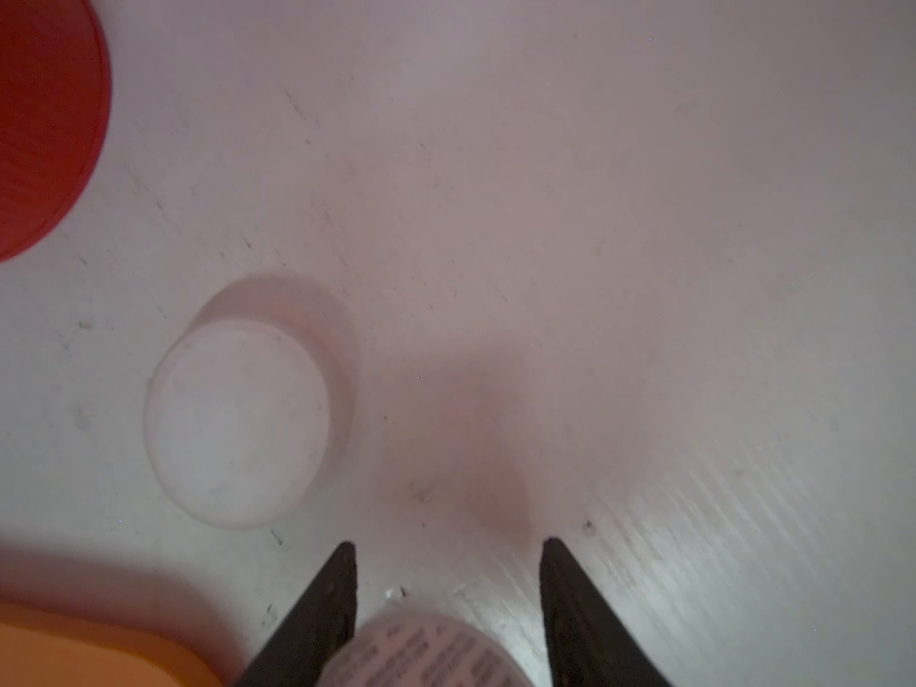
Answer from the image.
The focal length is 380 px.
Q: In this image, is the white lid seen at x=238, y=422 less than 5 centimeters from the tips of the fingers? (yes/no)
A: No
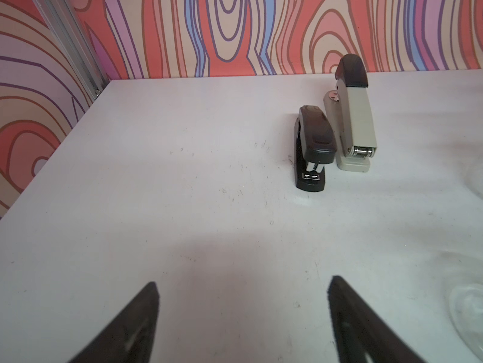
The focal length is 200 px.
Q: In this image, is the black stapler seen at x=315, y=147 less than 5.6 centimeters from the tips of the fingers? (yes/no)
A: No
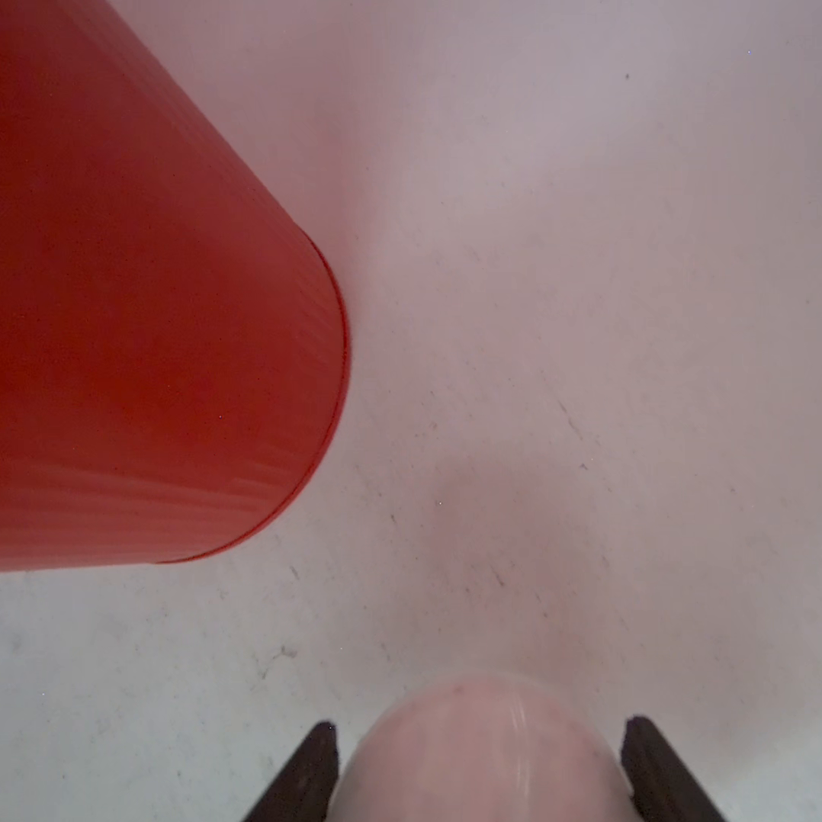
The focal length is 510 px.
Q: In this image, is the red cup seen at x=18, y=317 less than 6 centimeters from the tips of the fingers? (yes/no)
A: No
